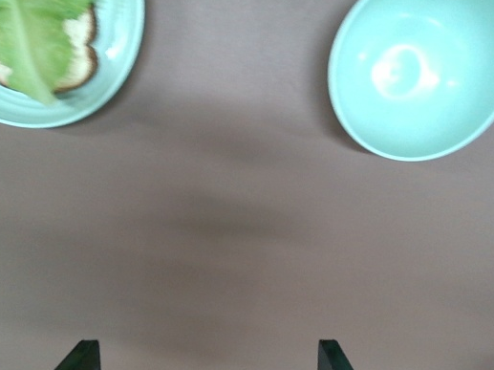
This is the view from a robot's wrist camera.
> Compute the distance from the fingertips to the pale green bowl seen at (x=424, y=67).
around 11.1 inches
